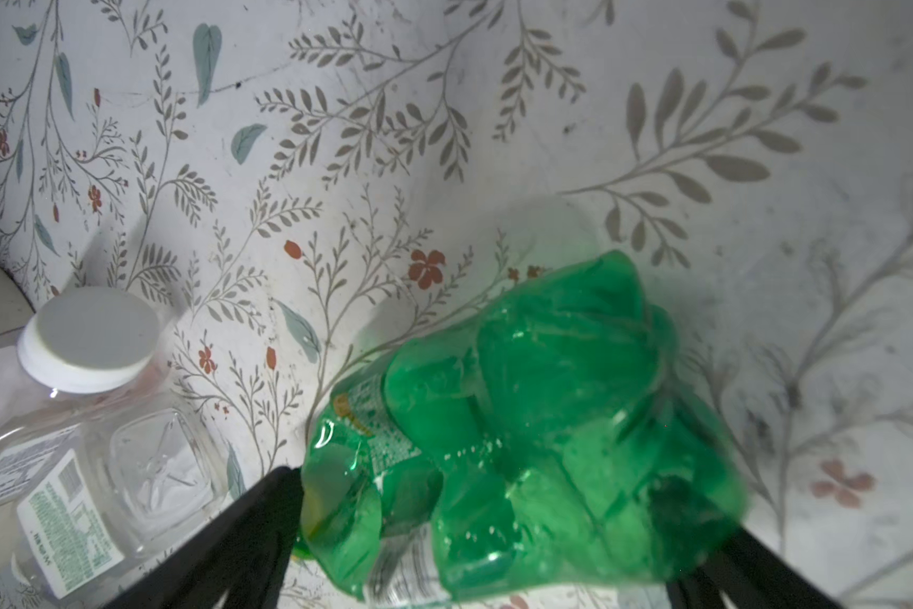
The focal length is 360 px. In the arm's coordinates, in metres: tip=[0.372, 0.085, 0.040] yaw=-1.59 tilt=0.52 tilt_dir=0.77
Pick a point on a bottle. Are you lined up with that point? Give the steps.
Bottle: at (107, 468)
Where the gripper would land: (513, 433)
Error right in the picture: about -0.172 m
Error up in the picture: about -0.032 m
Picture right, in the arm's axes = (cos(yaw), sin(yaw)) = (cos(-1.59), sin(-1.59)) = (-0.019, -1.000)
Picture up, in the arm's axes = (-sin(yaw), cos(yaw)) = (1.000, -0.019)
Move = error right * picture right + error up * picture up = -0.172 * (-0.019, -1.000) + (-0.032) * (1.000, -0.019) = (-0.029, 0.173) m
New position = tip + move = (0.372, 0.085) + (-0.029, 0.173) = (0.343, 0.258) m
Length of the move = sqrt((-0.029)^2 + 0.173^2) = 0.175 m
Lined up (within 0.02 m)? 0.175 >= 0.02, so no
